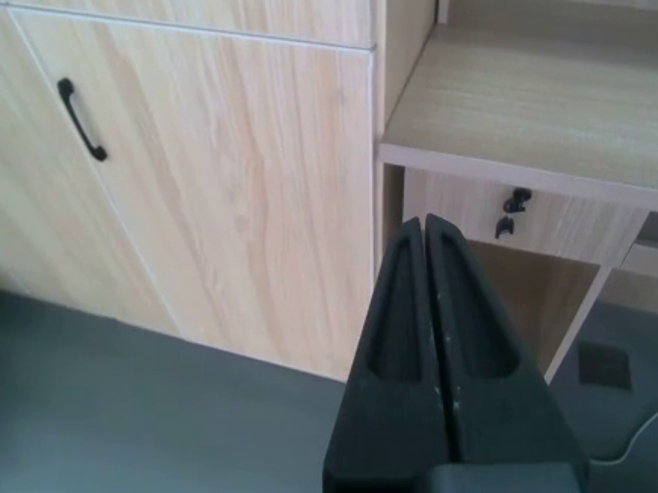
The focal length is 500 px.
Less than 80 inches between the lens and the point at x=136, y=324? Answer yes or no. Yes.
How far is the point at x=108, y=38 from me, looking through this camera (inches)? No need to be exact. 21
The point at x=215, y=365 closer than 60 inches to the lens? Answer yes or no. Yes.
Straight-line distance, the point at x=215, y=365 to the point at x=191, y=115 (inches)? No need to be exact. 27
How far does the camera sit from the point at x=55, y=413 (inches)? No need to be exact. 42
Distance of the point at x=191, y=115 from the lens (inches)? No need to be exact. 23
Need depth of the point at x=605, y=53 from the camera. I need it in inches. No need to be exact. 26
